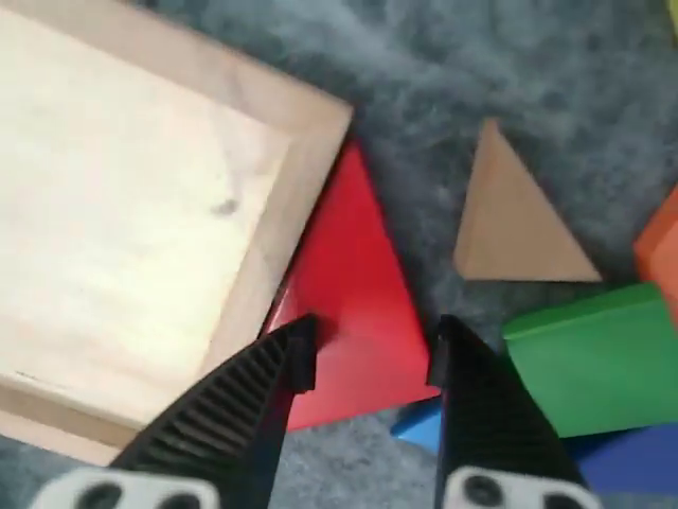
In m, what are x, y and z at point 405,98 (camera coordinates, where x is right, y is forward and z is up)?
(0.011, 0.095, 0.031)

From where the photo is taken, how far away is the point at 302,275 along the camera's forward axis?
0.115m

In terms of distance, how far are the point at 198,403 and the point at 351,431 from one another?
5.7 cm

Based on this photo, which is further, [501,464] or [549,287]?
[549,287]

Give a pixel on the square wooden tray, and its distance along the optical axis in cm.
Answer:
[301,190], 10.4 cm

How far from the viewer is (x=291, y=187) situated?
10.4 centimetres

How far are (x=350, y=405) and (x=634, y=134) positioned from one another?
0.302ft

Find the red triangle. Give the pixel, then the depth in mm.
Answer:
[355, 297], 116 mm

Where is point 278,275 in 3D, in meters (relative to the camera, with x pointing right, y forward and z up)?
(-0.017, 0.115, -0.005)

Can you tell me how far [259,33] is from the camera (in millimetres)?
91

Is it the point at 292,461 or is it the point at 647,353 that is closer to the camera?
the point at 647,353

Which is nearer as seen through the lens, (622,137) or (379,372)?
(622,137)

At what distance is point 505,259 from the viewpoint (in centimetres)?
10.9

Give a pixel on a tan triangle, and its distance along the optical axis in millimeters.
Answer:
(520, 228), 106 millimeters

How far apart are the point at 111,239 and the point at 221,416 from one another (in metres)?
0.052

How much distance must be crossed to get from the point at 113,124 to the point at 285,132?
36 mm

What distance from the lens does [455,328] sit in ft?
0.378

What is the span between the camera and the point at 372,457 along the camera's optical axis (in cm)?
13.9

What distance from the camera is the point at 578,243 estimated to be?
10.8cm

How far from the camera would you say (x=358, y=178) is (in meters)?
0.103
